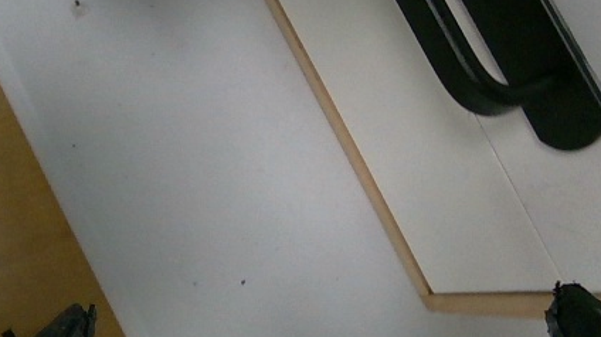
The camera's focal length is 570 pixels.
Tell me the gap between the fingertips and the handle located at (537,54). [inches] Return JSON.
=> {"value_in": 5.0}
